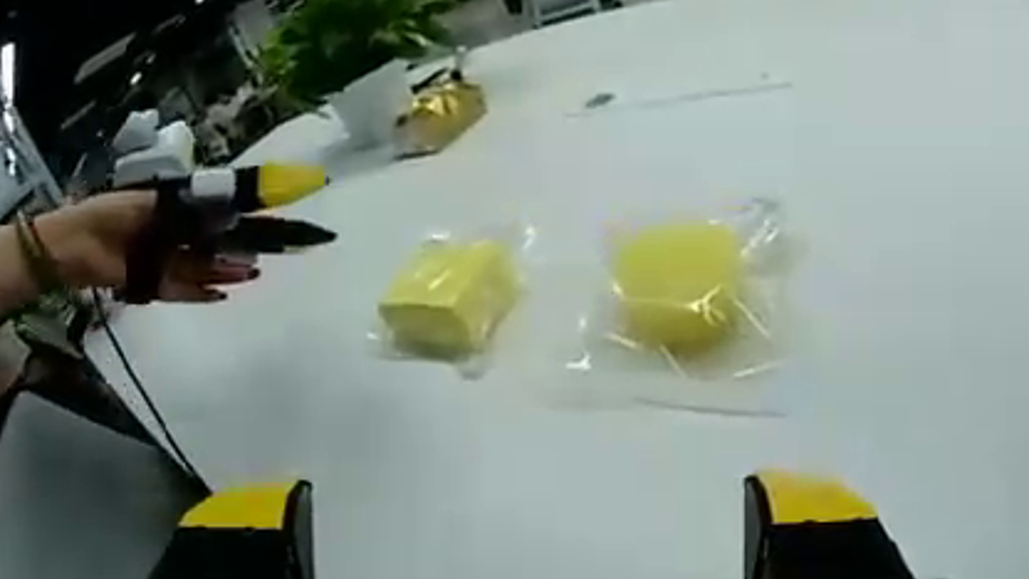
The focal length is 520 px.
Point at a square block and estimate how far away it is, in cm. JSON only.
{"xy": [446, 293], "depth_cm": 35.8}
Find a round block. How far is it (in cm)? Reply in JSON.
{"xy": [678, 283], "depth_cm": 28.1}
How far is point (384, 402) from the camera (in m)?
0.356
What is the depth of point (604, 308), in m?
0.346
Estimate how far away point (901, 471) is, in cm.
17.3
